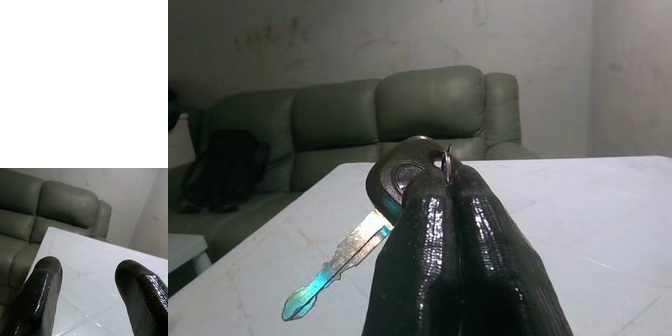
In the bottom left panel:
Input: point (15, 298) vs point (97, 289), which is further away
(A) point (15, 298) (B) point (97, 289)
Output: B
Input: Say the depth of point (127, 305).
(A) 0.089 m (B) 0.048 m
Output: A
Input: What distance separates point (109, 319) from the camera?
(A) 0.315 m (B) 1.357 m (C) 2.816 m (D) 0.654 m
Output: A
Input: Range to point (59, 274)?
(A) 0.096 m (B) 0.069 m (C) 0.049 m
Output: A
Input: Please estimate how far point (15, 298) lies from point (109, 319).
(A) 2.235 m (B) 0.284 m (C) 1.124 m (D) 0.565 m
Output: B
